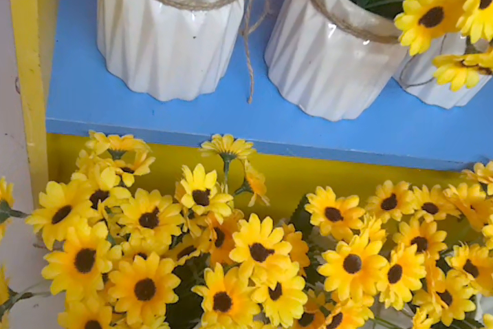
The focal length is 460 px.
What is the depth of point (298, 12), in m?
0.30
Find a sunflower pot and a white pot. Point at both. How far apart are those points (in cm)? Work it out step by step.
Sunflower pot: pixel (416, 79), depth ≈ 35.8 cm
White pot: pixel (329, 70), depth ≈ 30.2 cm
Gap in the image plane ≈ 8.0 cm
Depth gap = 35.8 − 30.2 = 5.6 cm
Distance = √(gap in the image plane² + depth gap²) = √(8.0² + 5.6²) = 9.8 cm
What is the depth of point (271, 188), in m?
0.35
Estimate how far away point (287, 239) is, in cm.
29.5
